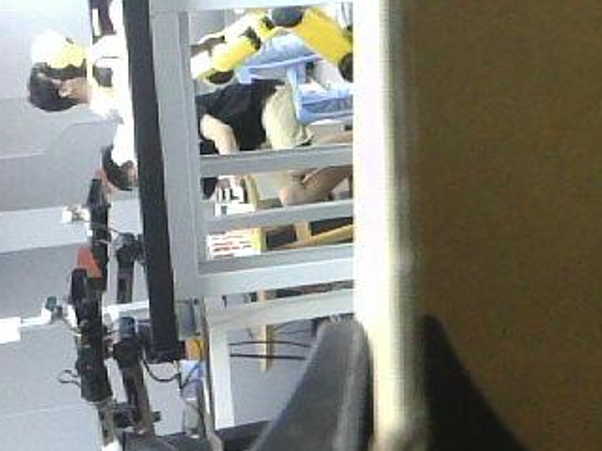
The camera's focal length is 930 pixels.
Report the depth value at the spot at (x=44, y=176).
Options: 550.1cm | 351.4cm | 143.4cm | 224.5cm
550.1cm
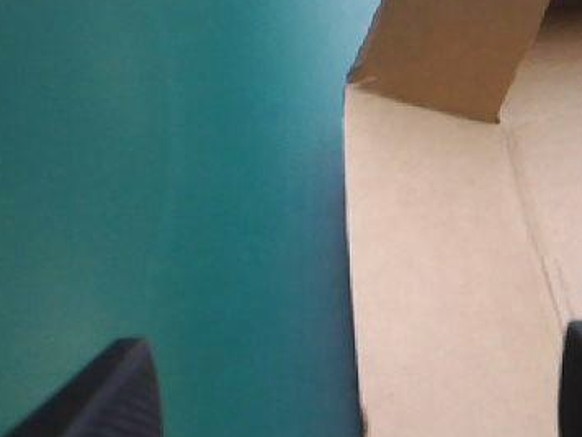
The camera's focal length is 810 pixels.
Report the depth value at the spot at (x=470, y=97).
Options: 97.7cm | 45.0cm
45.0cm
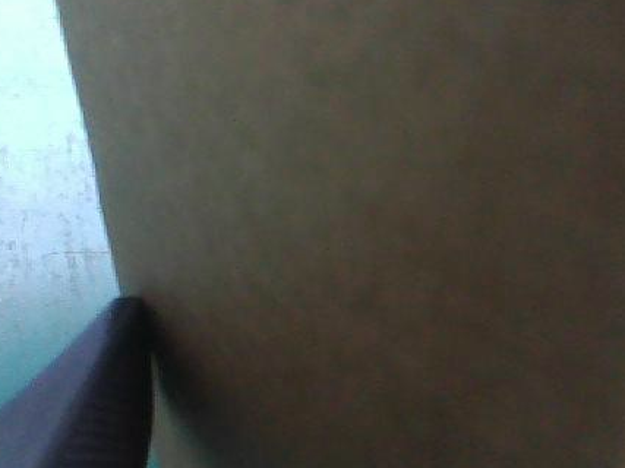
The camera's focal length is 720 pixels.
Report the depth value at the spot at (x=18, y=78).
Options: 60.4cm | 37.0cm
37.0cm
